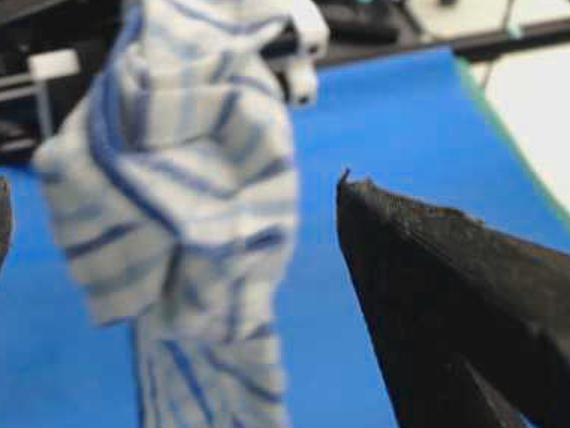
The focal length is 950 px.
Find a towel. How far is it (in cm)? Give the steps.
Location: (189, 189)
Endpoints: (50, 213), (298, 221)
Apparent size = √((298 - 50)² + (221 - 213)²) = 248 px
True size ≈ 6.5 cm
Distance from the camera = focal length · true size / apparent size = 950 · 6.5 / 248 = 24.9 cm
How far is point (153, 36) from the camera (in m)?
0.242
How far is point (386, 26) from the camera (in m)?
0.861
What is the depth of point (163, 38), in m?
0.243
